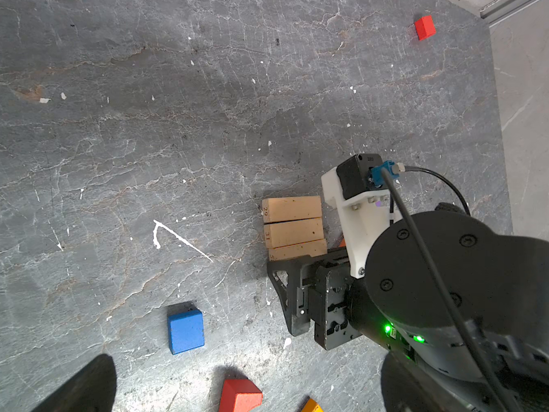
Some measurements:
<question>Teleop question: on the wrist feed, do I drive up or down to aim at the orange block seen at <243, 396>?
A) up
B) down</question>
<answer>B</answer>
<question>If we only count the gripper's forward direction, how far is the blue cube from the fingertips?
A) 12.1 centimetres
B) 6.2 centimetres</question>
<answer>A</answer>
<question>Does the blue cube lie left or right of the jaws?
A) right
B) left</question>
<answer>B</answer>
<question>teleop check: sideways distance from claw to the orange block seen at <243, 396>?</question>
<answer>0.5 centimetres left</answer>
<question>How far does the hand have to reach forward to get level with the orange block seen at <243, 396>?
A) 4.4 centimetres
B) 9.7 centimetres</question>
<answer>B</answer>
